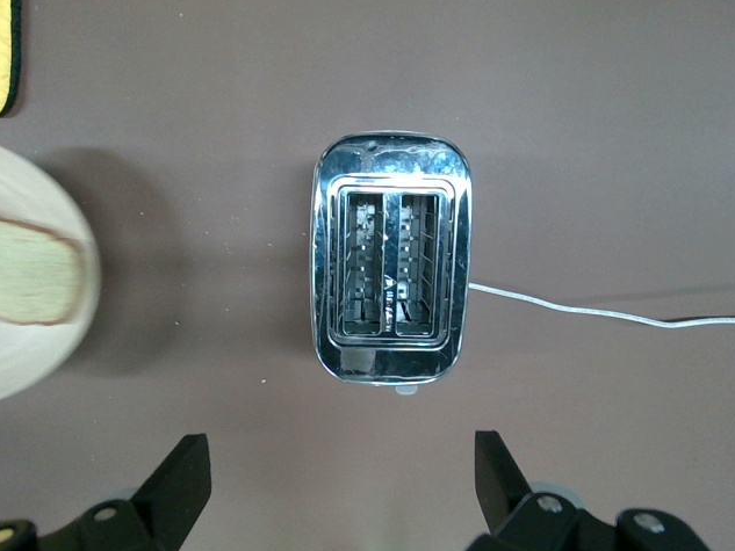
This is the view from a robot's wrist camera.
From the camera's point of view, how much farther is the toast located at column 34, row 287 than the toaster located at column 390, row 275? 16.0 cm
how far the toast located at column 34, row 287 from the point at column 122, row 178 18.8 cm
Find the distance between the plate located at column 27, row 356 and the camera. 60.2 cm
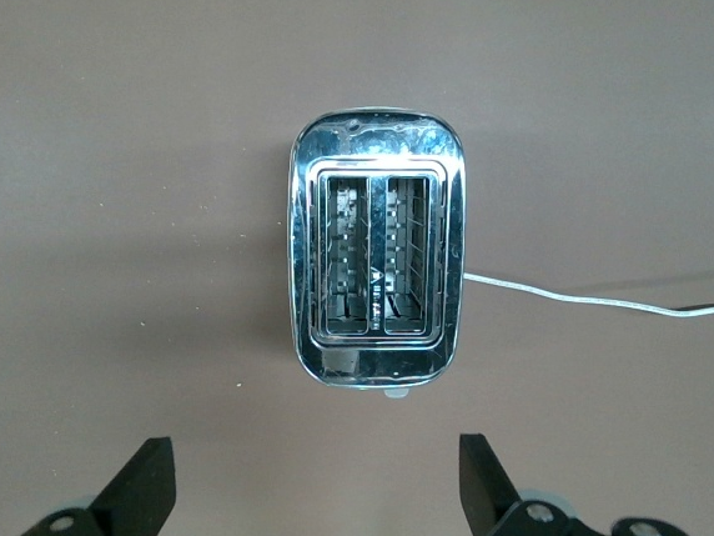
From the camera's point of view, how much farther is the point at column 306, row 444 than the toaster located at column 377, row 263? 22.1 cm
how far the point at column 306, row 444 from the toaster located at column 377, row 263 33.8 cm
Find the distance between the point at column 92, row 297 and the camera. 59.6 cm
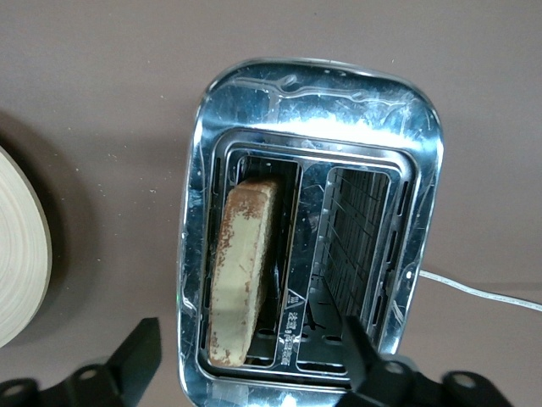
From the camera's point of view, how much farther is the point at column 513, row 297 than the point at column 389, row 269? 19.9 cm
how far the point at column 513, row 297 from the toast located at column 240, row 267 41.5 cm
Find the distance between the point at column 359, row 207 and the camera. 25.1 cm
